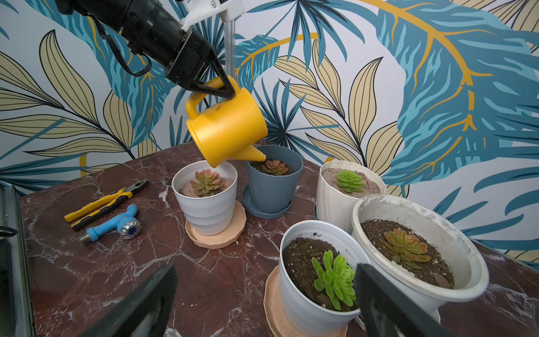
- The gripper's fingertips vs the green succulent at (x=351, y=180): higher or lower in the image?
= lower
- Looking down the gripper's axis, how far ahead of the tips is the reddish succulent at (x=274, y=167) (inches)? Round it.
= 14
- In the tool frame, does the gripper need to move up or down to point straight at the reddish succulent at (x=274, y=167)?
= down
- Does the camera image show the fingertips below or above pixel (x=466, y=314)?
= above
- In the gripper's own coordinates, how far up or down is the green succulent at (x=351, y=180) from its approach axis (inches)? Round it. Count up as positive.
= -5
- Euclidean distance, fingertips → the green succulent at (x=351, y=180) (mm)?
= 366
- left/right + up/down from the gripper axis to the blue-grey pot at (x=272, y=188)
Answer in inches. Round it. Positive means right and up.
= [1, -6]
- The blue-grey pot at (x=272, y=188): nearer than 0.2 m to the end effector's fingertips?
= no
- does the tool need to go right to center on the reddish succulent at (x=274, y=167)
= yes
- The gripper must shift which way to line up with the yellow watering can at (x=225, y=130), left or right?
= left
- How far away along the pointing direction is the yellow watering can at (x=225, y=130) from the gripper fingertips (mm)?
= 239
